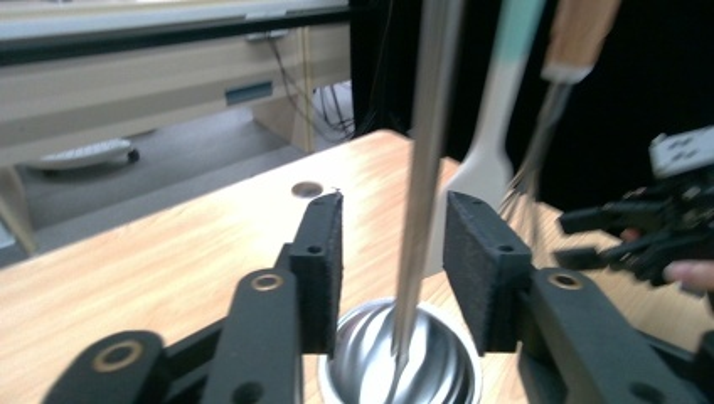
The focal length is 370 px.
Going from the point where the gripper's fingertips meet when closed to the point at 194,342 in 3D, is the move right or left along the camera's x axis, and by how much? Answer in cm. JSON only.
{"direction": "left", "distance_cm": 3.9}

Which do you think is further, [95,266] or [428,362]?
[95,266]

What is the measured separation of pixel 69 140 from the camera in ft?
3.942

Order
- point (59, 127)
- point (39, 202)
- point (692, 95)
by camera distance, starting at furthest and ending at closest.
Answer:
point (39, 202) → point (59, 127) → point (692, 95)

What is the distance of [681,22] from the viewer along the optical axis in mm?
697

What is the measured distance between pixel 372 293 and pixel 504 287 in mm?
340

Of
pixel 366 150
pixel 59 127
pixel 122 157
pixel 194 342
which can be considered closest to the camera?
pixel 194 342

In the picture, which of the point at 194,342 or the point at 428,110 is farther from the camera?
the point at 428,110

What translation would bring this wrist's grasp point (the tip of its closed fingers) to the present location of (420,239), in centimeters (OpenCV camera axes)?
(3.2, 1.7, 12.8)

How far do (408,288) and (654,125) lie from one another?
32.95 inches

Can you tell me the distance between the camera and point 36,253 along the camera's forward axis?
1.264 m

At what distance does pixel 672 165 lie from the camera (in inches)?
10.33

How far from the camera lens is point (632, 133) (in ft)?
2.709

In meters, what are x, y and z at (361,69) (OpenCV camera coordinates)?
(0.014, -0.537, 1.480)

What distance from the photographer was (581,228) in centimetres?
36.7

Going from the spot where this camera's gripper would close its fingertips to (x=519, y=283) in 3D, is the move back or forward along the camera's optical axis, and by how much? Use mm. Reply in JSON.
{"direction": "back", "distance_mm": 40}

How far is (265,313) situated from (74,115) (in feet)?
4.811

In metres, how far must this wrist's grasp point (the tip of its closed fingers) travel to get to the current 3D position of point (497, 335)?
0.046

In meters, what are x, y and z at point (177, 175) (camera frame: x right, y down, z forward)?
(-0.825, -0.121, 1.669)

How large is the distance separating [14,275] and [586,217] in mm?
627

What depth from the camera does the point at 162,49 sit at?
1239 mm

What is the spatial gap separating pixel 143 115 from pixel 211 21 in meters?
0.412

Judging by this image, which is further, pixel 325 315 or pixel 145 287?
pixel 145 287

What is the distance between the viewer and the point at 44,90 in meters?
1.098

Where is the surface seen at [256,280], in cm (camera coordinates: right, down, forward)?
(-1.9, 1.5, 7.0)

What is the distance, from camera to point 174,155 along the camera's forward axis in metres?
1.815

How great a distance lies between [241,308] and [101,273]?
1.497 ft
